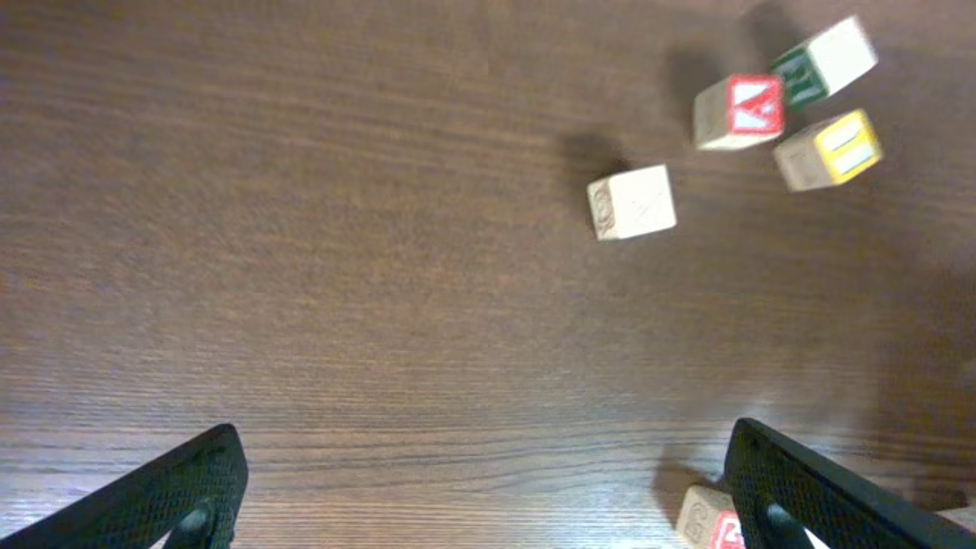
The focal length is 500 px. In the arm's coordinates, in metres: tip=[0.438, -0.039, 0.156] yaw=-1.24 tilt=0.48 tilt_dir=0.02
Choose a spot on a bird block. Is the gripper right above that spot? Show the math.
Bird block: at (740, 105)
Spot straight below the gripper: (439, 339)
Offset right in the image ~ 0.148 m
Offset up in the image ~ 0.119 m
Image right, in the arm's axes = (cos(yaw), sin(yaw)) = (cos(-1.24), sin(-1.24)) = (0.325, -0.946)
Image up, in the arm's axes = (-sin(yaw), cos(yaw)) = (0.946, 0.325)
Move = offset right * image right + offset up * image up = 0.148 * (0.325, -0.946) + 0.119 * (0.946, 0.325) = (0.161, -0.101) m
New position = tip + move = (0.438, -0.039) + (0.161, -0.101) = (0.599, -0.140) m
Length of the move = sqrt(0.161**2 + (-0.101)**2) = 0.190 m
Lined up (within 0.02 m)? 0.190 >= 0.02, so no
